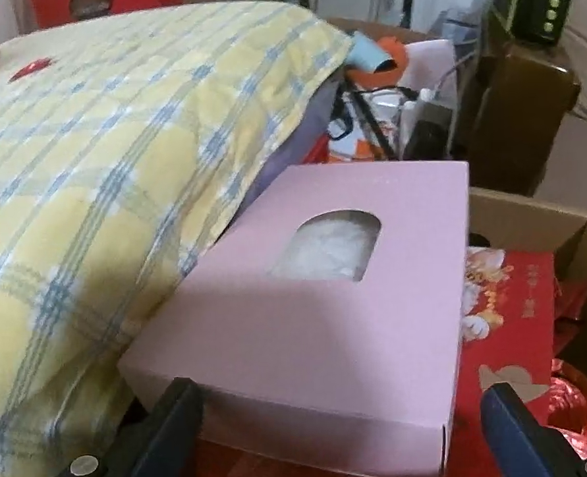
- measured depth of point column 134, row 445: 3.0 in
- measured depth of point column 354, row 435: 3.8 in
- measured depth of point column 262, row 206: 7.9 in
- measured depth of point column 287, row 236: 6.7 in
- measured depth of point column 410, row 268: 5.3 in
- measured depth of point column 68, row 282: 4.4 in
